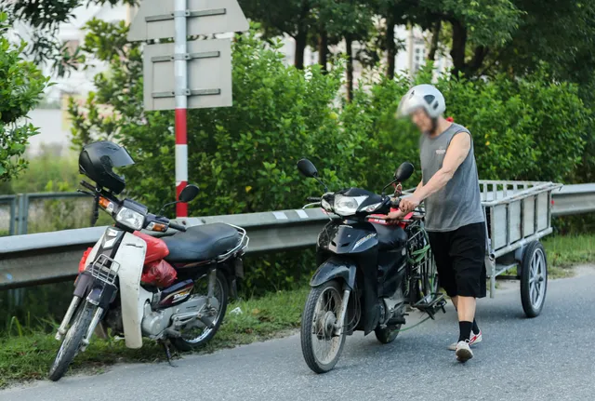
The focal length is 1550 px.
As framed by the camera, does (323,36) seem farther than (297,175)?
Yes

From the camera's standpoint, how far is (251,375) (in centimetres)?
971

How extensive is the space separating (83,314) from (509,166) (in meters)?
10.7

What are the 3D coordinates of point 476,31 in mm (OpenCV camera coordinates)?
(2617, -2474, 22739)

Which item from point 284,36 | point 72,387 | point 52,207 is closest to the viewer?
point 72,387

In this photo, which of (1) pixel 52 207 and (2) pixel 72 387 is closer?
(2) pixel 72 387

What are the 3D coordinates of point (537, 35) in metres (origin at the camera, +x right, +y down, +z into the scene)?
(3.88, -2.66, 25.09)

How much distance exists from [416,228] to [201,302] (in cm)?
167

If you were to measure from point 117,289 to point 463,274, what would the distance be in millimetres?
2445

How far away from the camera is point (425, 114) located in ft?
33.9

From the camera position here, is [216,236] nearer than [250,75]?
Yes

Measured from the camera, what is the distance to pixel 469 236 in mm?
10521

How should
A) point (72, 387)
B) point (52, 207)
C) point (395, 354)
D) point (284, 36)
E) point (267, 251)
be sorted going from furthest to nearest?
point (284, 36)
point (52, 207)
point (267, 251)
point (395, 354)
point (72, 387)

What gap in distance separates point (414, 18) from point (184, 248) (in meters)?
16.2

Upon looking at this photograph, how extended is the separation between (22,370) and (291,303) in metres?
4.17

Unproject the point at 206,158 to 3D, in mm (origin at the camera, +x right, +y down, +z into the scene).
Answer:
(-911, -420, 15621)

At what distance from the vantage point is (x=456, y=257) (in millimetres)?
10656

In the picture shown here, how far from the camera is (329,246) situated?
9.96 m

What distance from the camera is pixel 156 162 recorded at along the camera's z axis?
15.8 m

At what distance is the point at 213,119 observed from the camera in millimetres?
15737

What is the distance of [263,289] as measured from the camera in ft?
50.7

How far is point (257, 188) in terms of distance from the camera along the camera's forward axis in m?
15.6

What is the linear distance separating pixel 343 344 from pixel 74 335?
73.0 inches
